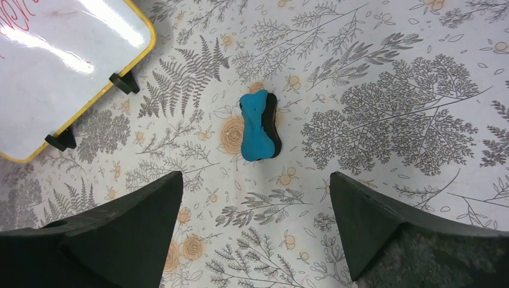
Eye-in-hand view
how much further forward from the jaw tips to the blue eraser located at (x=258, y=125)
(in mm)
104 millimeters
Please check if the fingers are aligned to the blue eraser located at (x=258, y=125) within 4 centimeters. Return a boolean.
false
